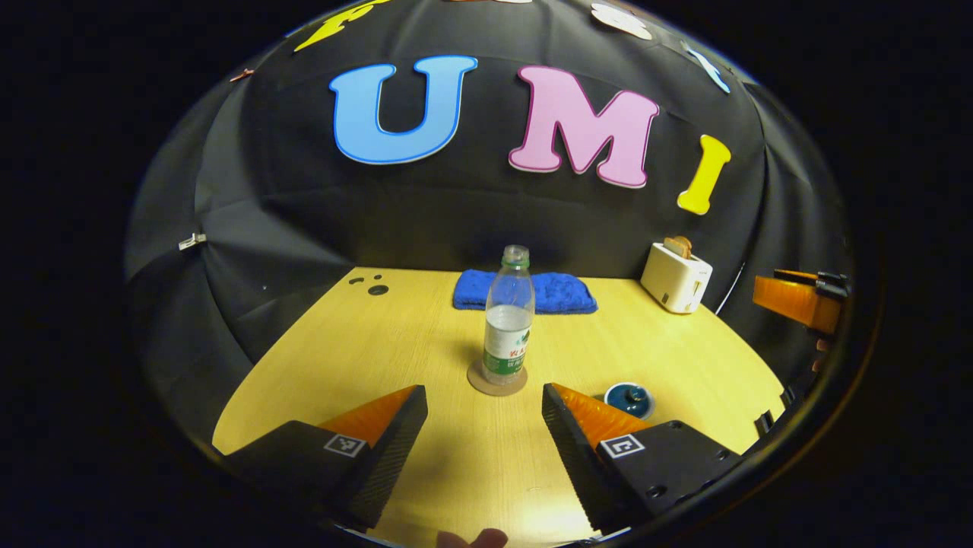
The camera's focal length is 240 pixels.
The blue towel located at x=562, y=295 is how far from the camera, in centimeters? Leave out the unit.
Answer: 55.7
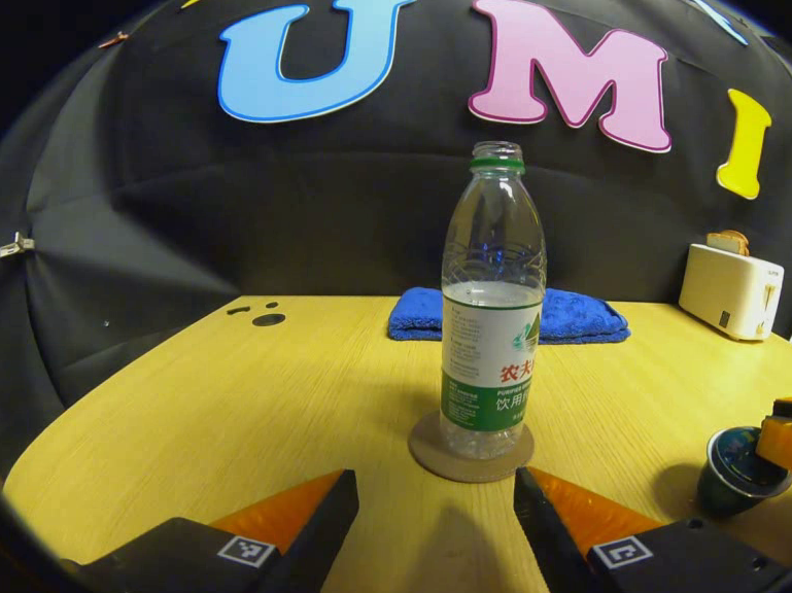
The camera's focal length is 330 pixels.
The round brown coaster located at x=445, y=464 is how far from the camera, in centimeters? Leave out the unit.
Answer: 21.2
